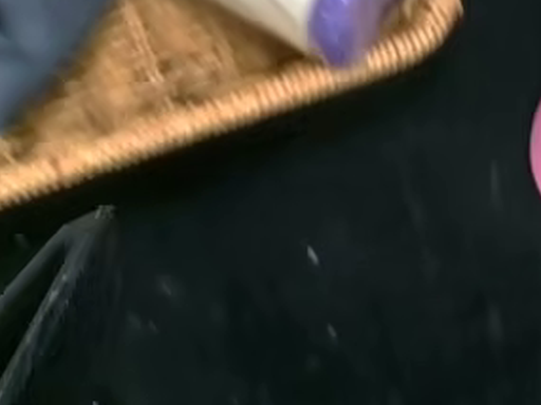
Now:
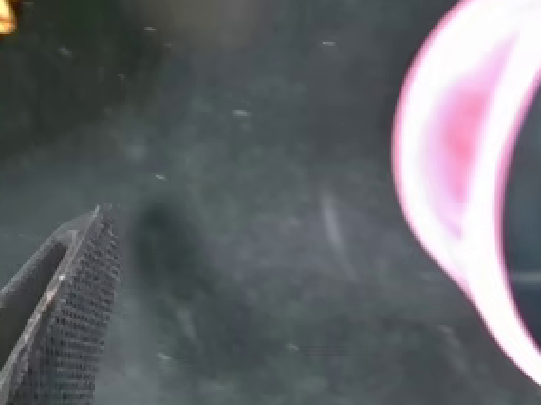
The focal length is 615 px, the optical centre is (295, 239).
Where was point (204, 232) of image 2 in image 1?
[441, 167]
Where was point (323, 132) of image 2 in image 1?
[501, 123]
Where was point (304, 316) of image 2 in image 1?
[480, 219]
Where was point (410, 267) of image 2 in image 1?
[533, 199]
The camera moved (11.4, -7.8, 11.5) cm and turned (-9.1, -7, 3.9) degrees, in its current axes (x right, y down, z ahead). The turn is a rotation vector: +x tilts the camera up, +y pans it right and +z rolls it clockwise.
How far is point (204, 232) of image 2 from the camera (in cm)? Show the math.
In image 1: (441, 167)
Lens distortion: small
Without the rotation = (441, 167) rotated by (9.1, 7, -3.9) degrees = (521, 47)
Parallax in x = 521 - 204 = 317 px
Pixels from centre = 521 - 295 = 226 px
Depth = (focal length * move right - pixels from centre * move ahead) / parallax = (615 * 11.4 - 226 * 11.5) / 317 = (7011 - 2599) / 317 = 4412 / 317 = 13.9 cm
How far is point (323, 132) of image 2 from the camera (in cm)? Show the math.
In image 1: (501, 123)
Lens distortion: small
Without the rotation = (501, 123) rotated by (9.1, 7, -3.9) degrees = (588, -9)
Parallax in x = 588 - 323 = 265 px
Pixels from centre = 588 - 295 = 293 px
Depth = (focal length * move right - pixels from centre * move ahead) / parallax = (615 * 11.4 - 293 * 11.5) / 265 = (7011 - 3369.5) / 265 = 3641.5 / 265 = 13.7 cm
